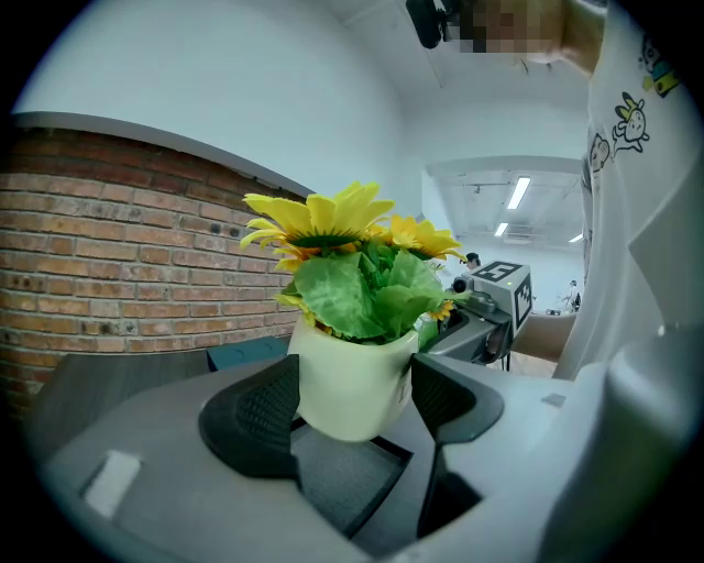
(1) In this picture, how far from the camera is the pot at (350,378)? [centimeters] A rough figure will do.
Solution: 7cm
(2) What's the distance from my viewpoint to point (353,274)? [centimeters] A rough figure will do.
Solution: 8cm
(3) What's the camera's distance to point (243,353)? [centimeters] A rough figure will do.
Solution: 41cm
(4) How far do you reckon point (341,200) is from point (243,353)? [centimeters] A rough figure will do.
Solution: 54cm
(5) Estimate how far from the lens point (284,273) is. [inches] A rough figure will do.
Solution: 28in
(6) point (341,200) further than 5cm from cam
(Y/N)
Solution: Y
